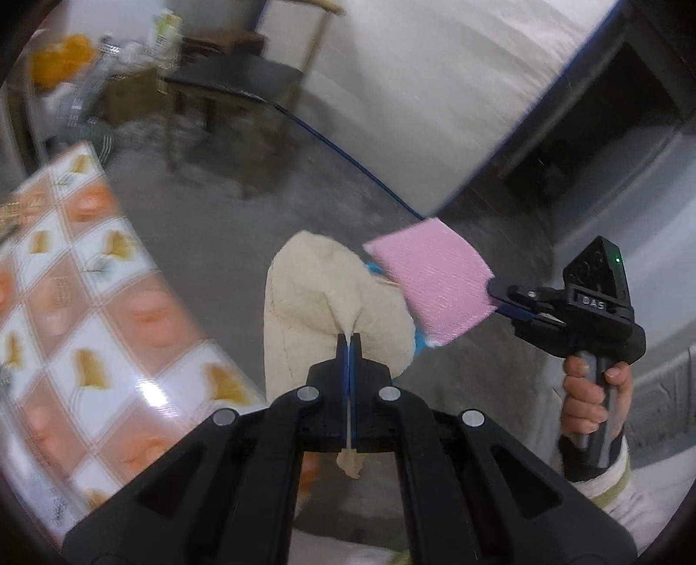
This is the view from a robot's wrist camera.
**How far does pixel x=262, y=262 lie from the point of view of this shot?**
About 80.6 cm.

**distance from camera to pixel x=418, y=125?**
About 94.7 cm.

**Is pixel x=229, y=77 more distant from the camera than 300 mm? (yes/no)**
Yes.

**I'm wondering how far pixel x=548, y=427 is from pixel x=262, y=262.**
About 153.8 cm.

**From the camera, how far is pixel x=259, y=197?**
About 91.9 cm.

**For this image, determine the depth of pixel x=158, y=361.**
About 18.4 cm.

